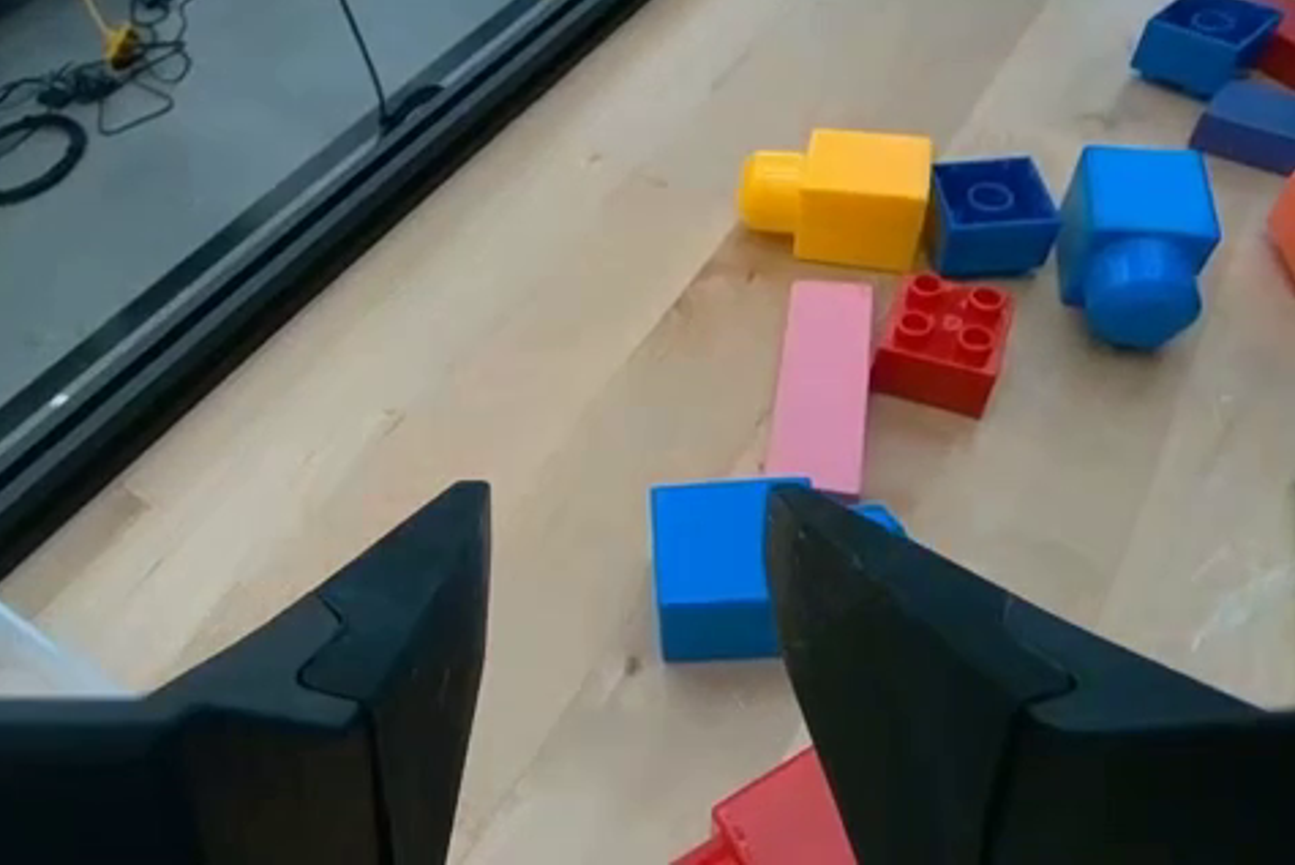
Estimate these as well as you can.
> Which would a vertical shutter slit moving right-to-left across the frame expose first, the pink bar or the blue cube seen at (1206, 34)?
the blue cube
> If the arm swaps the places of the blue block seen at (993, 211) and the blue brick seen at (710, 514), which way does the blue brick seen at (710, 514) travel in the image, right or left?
right
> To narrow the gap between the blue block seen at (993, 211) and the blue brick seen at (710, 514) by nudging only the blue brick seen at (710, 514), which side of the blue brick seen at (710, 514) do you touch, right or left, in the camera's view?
left
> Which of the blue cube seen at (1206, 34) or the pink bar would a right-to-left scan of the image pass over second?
the pink bar
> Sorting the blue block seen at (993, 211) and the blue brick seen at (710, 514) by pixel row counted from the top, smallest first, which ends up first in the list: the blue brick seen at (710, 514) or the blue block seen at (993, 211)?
the blue block
